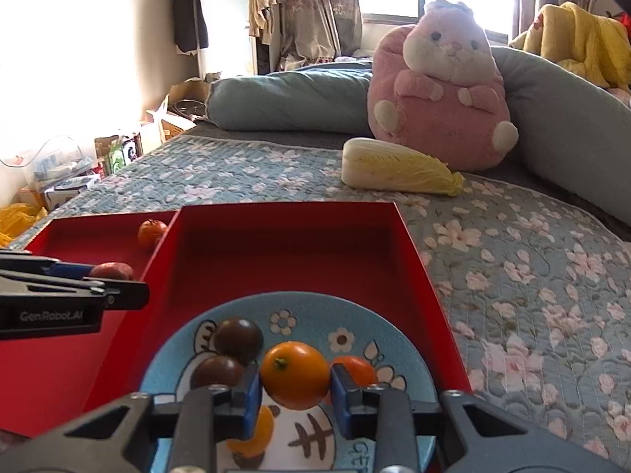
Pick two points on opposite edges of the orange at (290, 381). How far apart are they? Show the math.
Actual size ≈ 2.5 cm
Endpoints: (277, 402), (313, 348)
Apparent size = √((313 − 277)² + (402 − 348)²) = 65 px
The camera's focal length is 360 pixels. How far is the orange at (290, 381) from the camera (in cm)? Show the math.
Depth = focal length × actual size / apparent size = 360 × 2.5 / 65 = 13.8 cm
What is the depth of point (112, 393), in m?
0.21
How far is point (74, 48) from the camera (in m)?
1.19
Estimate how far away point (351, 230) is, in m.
0.39
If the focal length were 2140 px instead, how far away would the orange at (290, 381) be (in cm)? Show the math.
Depth = focal length × actual size / apparent size = 2140 × 2.5 / 65 = 82.3 cm
